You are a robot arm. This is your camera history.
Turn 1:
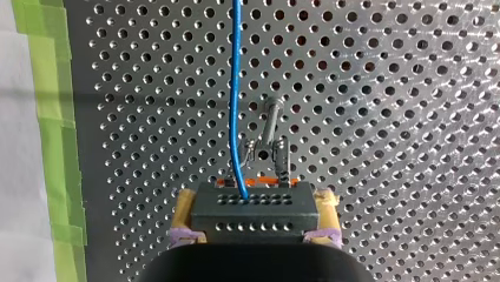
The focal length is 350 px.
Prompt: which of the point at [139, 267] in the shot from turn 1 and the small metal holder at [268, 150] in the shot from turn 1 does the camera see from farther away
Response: the point at [139, 267] in the shot from turn 1

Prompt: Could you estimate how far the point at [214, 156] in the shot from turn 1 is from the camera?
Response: about 0.356 meters

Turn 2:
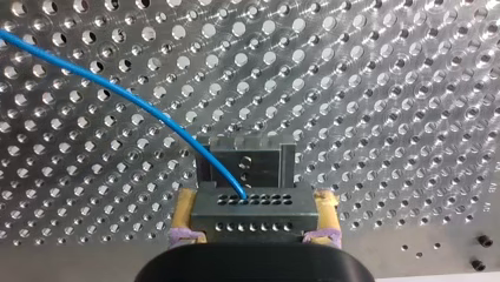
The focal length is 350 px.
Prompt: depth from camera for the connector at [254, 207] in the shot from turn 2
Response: about 0.115 meters

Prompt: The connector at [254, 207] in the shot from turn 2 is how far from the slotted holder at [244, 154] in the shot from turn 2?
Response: about 0.028 meters

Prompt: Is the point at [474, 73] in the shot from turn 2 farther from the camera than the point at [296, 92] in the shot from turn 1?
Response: no

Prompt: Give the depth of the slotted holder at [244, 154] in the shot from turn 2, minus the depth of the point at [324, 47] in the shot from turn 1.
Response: -0.170 meters

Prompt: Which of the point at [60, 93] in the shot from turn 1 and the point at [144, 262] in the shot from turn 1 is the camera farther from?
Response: the point at [144, 262] in the shot from turn 1

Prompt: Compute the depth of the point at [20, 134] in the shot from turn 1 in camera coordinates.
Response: about 0.376 meters

